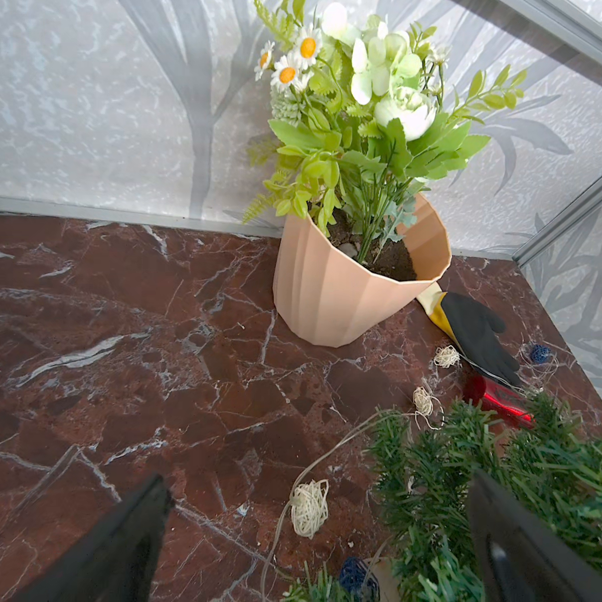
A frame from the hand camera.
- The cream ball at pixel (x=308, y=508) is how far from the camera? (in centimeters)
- 35.0 cm from the camera.
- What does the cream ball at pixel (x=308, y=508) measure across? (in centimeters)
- About 4.1 cm, judging by the image.
